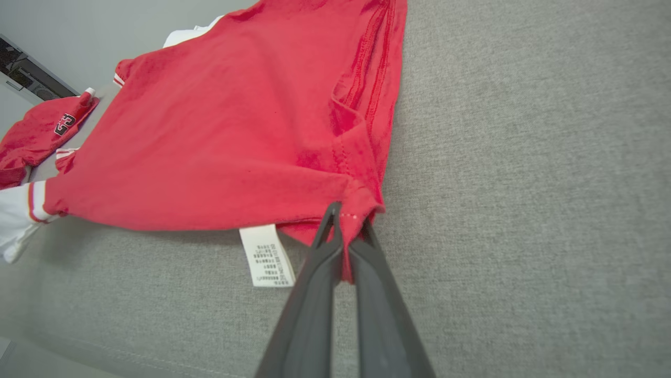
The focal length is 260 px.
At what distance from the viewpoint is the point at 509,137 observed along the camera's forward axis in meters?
0.135

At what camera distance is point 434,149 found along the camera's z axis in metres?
0.148

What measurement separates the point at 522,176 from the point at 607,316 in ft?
0.212

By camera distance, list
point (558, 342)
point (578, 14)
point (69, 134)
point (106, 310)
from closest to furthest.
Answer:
point (558, 342), point (578, 14), point (106, 310), point (69, 134)

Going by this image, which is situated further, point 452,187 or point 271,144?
point 271,144

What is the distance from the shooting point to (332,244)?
81mm

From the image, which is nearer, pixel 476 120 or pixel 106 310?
pixel 476 120

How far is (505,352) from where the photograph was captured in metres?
0.104

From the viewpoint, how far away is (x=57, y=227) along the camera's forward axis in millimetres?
276

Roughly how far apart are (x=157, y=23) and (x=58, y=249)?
2.517 feet

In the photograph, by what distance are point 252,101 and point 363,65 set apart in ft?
0.321

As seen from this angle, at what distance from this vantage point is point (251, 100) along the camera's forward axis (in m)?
0.222

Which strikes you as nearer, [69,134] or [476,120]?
[476,120]

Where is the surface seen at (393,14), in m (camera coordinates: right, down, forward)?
(0.049, -0.146, 0.214)

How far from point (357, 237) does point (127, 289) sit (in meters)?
0.216

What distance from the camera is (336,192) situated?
0.133 meters

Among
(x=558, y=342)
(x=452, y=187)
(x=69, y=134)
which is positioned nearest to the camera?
(x=558, y=342)

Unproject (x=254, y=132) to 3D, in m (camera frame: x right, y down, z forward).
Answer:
(-0.063, -0.044, 0.204)

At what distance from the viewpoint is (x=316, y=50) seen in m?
0.226

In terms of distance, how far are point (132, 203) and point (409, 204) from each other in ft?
0.682

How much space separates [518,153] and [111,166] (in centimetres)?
33.1

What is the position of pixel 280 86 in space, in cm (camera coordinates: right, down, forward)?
(-4.5, -8.4, 21.5)

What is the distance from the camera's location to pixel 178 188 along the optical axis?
0.192 meters
